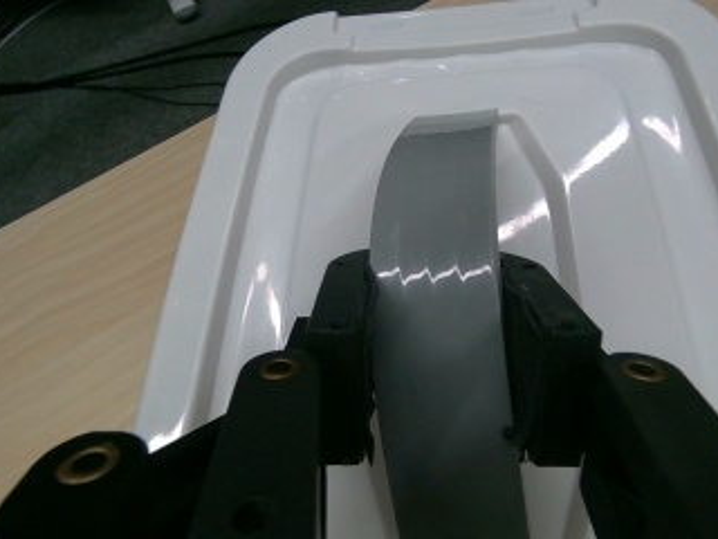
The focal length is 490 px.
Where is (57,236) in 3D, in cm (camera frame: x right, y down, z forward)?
(-20.0, -2.2, 33.5)

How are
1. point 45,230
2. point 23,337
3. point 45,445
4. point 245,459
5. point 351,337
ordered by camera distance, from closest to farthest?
point 245,459 < point 351,337 < point 45,445 < point 23,337 < point 45,230

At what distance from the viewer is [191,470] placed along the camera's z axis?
0.068 meters

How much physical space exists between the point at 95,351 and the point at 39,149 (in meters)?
1.270

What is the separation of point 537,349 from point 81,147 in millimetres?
1446

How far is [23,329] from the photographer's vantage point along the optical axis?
0.306 metres

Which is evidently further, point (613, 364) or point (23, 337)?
point (23, 337)

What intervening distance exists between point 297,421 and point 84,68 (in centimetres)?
167.4

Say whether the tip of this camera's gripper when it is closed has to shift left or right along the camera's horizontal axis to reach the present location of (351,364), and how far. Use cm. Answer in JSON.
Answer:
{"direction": "left", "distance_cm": 1.8}

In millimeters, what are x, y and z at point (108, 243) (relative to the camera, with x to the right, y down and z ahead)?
(-161, -17, 325)

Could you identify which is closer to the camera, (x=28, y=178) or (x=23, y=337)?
(x=23, y=337)

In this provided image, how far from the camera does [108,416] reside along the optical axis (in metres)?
0.268

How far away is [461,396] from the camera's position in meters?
0.089

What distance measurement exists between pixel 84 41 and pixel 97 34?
0.043 m

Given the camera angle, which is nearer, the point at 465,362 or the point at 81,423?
the point at 465,362

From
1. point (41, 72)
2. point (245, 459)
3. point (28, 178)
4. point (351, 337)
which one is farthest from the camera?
point (41, 72)

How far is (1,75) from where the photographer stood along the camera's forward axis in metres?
1.478

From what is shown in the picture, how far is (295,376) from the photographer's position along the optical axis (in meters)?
0.071

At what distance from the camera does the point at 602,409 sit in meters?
0.068

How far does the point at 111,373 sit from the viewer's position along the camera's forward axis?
0.922ft

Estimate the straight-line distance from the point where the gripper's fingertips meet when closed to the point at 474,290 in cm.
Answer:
2.0

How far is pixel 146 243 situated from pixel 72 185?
108.2 cm

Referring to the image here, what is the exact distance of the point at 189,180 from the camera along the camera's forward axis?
33.7 cm

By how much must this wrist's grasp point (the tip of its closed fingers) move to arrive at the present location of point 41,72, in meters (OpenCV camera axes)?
(-0.925, -0.571, 1.337)

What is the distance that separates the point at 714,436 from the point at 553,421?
26 millimetres

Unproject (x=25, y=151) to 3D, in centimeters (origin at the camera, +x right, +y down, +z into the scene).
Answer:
(-85.9, -30.5, 130.9)

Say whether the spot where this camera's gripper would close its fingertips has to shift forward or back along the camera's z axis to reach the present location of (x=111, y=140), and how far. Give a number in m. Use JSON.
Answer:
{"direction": "forward", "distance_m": 1.162}
